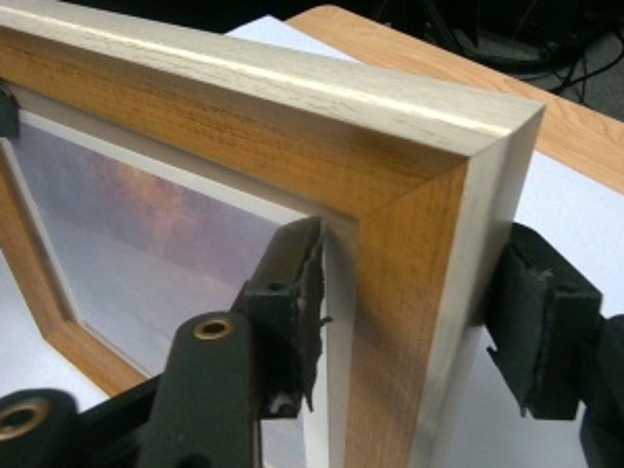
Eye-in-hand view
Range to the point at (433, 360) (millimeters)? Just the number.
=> 84
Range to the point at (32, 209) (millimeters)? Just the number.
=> 240
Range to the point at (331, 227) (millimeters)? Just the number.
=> 92
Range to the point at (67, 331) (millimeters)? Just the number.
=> 288
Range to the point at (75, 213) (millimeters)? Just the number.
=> 209
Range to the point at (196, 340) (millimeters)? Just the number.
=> 66
